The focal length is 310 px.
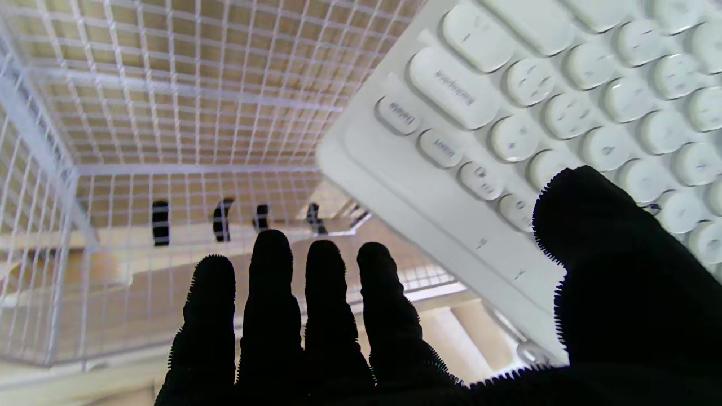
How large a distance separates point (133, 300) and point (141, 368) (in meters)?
0.09

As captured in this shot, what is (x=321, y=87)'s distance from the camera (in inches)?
9.88

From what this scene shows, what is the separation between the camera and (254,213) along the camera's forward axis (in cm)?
42.6

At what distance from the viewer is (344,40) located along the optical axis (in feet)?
0.71

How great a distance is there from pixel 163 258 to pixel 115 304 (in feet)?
0.23

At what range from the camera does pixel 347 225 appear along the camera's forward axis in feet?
1.68

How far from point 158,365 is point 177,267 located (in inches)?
4.73

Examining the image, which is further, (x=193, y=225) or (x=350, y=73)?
(x=193, y=225)

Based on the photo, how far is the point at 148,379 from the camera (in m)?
0.32

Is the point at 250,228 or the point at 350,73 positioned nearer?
the point at 350,73

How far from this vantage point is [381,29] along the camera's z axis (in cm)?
21.7

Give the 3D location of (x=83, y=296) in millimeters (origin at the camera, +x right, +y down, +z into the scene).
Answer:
(-298, 102, 340)

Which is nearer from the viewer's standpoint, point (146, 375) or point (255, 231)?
point (146, 375)

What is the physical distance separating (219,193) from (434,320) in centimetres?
38.4

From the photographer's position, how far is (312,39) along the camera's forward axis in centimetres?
21.0

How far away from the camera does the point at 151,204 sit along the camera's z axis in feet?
1.11

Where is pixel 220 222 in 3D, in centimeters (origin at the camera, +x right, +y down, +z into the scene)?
(-17.6, 2.4, 41.6)

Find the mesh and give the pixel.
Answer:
[170,112]
